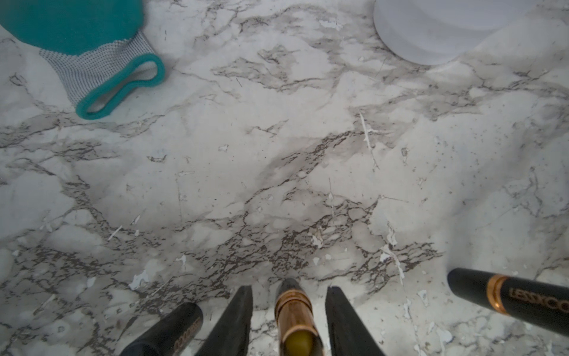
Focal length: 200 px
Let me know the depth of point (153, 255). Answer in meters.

approx. 0.133 meters

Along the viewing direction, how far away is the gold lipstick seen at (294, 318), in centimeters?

approx. 8.1 centimeters

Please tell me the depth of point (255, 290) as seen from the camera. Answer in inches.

approx. 5.2 inches

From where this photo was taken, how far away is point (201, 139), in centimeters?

approx. 15.1 centimeters

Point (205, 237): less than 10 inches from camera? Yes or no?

yes

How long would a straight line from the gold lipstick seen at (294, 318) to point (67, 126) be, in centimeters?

approx. 20.1 centimeters

